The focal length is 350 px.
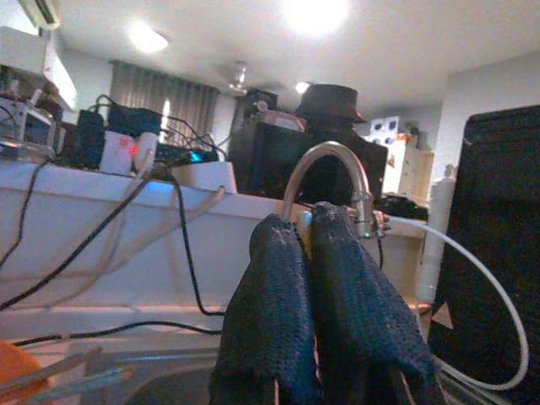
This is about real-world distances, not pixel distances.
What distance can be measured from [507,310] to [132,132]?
60.1 centimetres

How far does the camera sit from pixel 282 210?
1.752 feet

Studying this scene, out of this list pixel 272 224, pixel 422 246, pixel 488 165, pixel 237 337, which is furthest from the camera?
pixel 422 246

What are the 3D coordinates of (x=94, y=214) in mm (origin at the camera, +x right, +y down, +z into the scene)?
(-238, 12, 456)

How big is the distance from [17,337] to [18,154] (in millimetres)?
231

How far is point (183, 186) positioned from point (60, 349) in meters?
0.256

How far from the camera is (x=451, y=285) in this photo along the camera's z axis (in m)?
0.573

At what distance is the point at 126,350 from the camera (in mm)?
451

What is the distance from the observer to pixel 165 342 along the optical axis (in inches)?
19.14

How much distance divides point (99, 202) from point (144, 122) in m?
0.135

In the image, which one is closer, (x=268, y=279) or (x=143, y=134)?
(x=268, y=279)

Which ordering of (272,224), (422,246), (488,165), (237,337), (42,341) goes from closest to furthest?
1. (237,337)
2. (272,224)
3. (42,341)
4. (488,165)
5. (422,246)

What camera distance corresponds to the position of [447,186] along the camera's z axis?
605 mm

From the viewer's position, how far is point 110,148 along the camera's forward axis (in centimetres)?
49.8

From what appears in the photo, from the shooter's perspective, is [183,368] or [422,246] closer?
[183,368]

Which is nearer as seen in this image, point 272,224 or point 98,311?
point 272,224

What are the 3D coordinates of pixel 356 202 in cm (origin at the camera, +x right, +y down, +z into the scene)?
(9.8, -0.3, 39.7)

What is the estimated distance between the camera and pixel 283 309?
0.197 feet

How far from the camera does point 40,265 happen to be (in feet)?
1.404

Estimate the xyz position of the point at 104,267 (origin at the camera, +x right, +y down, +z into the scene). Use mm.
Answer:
(-231, 85, 468)

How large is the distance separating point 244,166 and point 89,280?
0.333 m

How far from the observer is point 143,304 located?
0.507 metres

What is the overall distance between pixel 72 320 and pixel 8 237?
0.136 m
